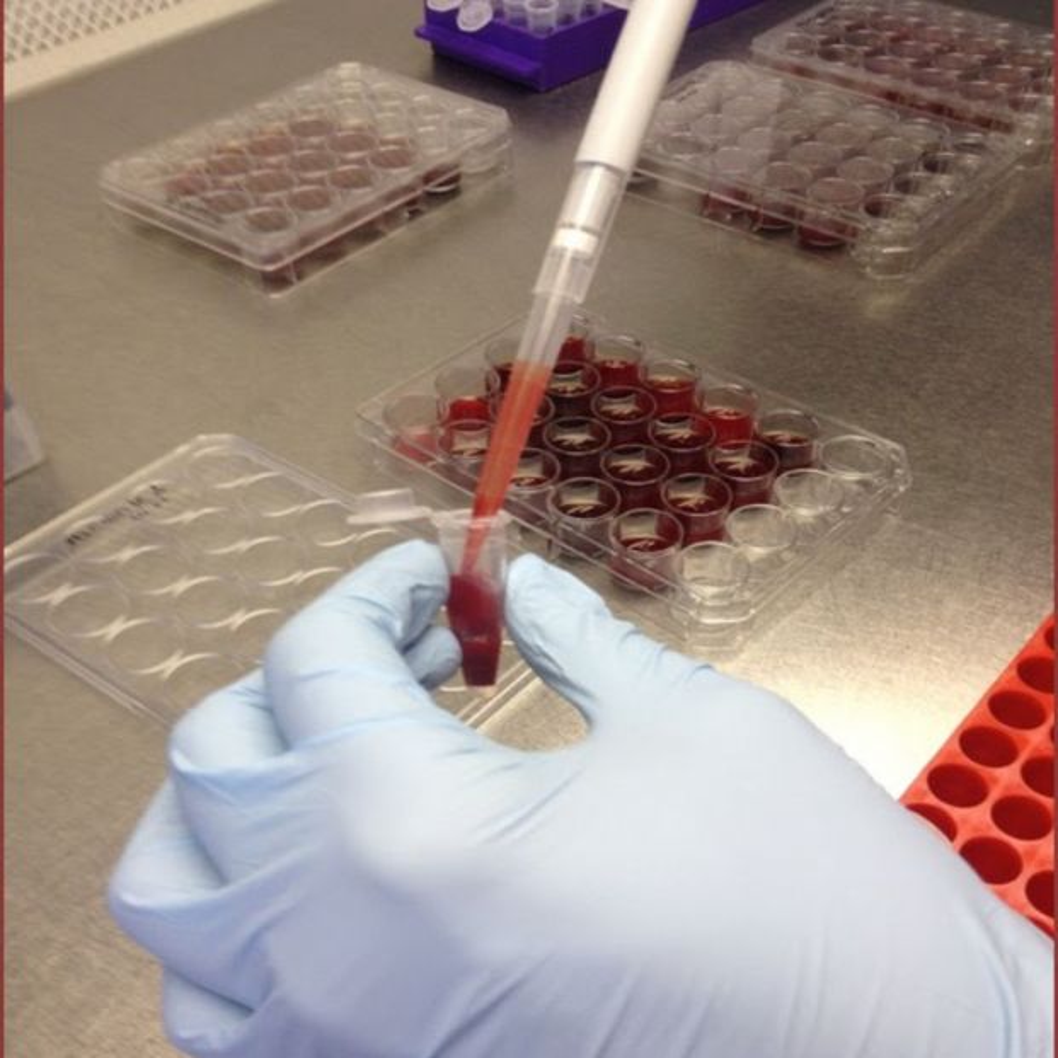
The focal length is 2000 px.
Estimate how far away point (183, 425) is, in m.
0.55
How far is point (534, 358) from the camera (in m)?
0.41
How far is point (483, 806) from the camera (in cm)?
35.7
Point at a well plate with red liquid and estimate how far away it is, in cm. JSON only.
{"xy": [639, 488], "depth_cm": 50.2}
